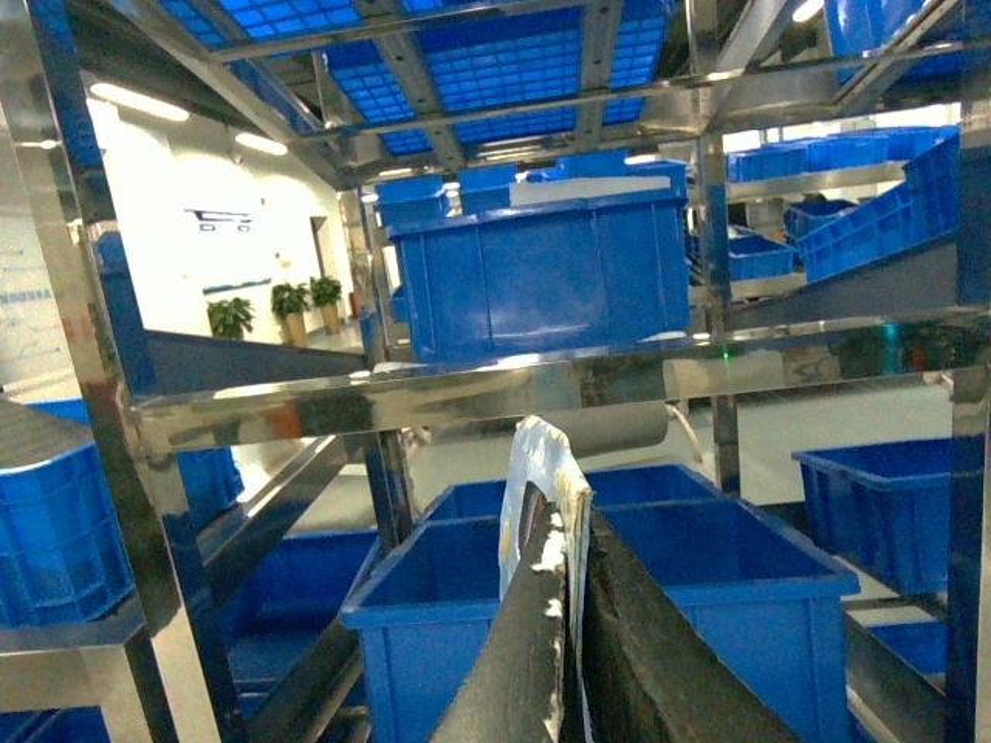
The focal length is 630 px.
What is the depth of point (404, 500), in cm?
123.6
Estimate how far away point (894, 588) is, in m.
0.926
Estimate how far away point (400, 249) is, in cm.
74.5
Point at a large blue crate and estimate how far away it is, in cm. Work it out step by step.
Location: (582, 271)
Opposite edges: (407, 295), (682, 260)
Size in the image = sqrt((682 - 407)**2 + (295 - 260)**2) = 277 px
Physical size ~ 32.2 cm
Depth = focal length * physical size / size in the image = 630 * 32.2 / 277 = 73.2 cm
